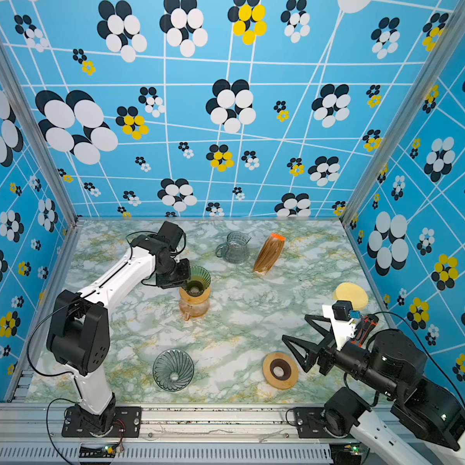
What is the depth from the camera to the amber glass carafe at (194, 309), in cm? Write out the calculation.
Opposite edges: (179, 309), (209, 309)
True size ≈ 9.8 cm
Size in the image = 209 - 179 = 30 px
Focal length ≈ 290 px
Distance = focal length · true size / size in the image = 290 · 9.8 / 30 = 94.7 cm
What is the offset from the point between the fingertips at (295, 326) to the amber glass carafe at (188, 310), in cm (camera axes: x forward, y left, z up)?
31.2, 24.4, -3.6
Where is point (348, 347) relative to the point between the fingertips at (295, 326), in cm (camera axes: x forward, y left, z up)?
-9.3, -7.1, -1.4
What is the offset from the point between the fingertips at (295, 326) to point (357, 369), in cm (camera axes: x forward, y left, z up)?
-11.4, -7.5, -4.7
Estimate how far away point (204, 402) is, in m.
0.79
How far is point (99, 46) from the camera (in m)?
0.78
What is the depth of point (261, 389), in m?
0.81
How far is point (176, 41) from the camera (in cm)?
77.6
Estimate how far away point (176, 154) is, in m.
1.04
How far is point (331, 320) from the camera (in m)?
0.55
